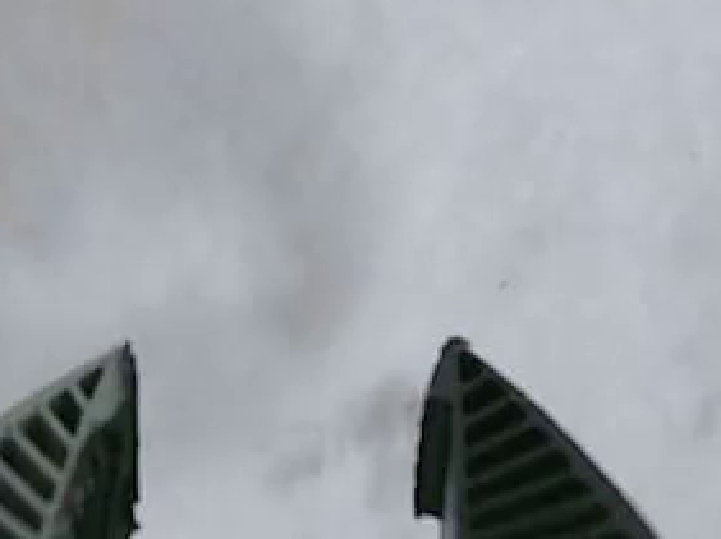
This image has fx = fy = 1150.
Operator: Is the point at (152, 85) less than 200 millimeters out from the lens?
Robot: Yep.
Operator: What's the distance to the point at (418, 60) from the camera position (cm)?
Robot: 13.1 centimeters.
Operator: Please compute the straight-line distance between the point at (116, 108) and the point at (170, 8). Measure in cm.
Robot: 1.3 centimeters.
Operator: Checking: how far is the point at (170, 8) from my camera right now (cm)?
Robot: 12.5 centimeters.
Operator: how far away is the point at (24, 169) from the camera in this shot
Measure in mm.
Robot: 128 millimeters.
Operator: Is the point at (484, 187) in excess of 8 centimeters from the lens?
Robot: Yep.
